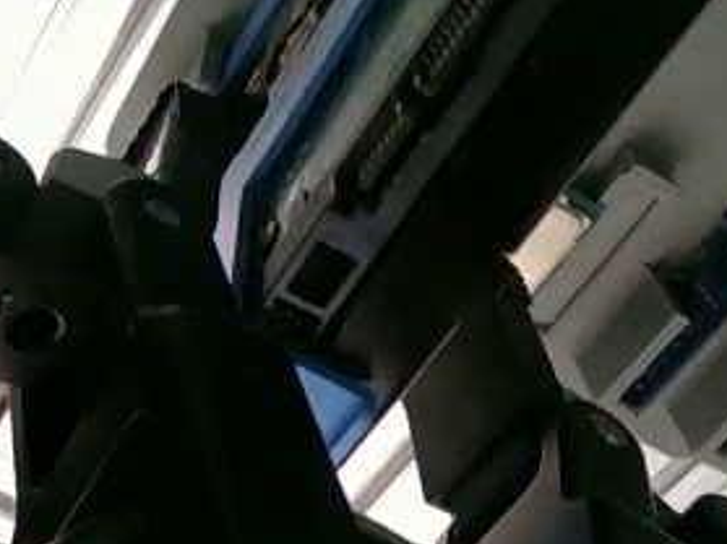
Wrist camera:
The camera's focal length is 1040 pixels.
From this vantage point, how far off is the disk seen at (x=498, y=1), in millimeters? Around 111 mm.
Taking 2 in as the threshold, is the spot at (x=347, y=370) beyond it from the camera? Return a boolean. True
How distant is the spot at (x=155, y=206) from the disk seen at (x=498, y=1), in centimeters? Straight line: 4.3 cm.
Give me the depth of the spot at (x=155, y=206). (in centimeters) The camera is 11.3 cm from the spot at (x=155, y=206).
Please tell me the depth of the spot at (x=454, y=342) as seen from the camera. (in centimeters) I'd estimate 14.2 cm.
